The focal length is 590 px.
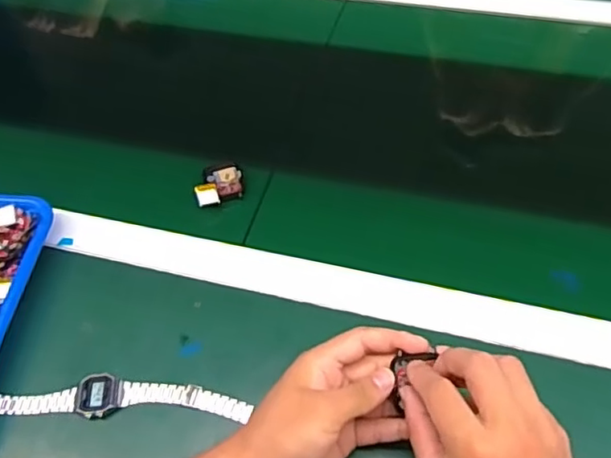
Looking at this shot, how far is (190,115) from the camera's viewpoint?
4.808 ft

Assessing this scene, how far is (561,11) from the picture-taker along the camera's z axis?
0.747 metres

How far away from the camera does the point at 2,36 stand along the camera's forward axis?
1712 mm

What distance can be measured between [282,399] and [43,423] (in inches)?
7.94

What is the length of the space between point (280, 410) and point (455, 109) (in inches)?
31.23

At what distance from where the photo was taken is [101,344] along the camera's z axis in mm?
468

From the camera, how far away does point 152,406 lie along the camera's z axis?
44.7 cm

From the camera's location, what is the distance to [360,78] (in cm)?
135.8

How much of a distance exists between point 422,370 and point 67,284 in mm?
311

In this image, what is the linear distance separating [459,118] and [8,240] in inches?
30.40

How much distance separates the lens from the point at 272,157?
1497mm

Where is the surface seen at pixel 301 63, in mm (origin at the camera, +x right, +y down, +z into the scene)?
(-9, -385, 1382)

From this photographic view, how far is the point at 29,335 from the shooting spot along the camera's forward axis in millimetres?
469

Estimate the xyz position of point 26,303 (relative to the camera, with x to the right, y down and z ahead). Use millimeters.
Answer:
(-231, 62, 483)

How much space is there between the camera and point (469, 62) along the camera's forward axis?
993 millimetres

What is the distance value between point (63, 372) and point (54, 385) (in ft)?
0.038

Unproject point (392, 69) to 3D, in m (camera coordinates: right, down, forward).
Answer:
(0.196, -0.358, 1.331)
